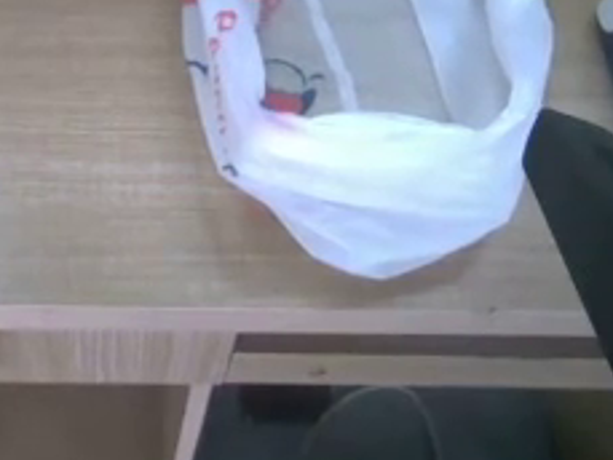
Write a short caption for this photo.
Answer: White plastic bag on a wooden desk
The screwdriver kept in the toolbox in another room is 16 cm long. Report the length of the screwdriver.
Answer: The screwdriver is 16 cm long.
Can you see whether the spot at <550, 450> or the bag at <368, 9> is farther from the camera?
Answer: spot at <550, 450>
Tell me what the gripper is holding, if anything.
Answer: Nothing clearly held; a dark finger is beside the bag
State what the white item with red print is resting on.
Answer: a wooden desk surface
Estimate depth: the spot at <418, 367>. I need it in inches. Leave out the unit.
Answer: 22.4
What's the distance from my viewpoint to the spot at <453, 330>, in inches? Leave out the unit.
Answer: 18.6
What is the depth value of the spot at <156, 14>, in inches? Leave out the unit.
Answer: 20.7
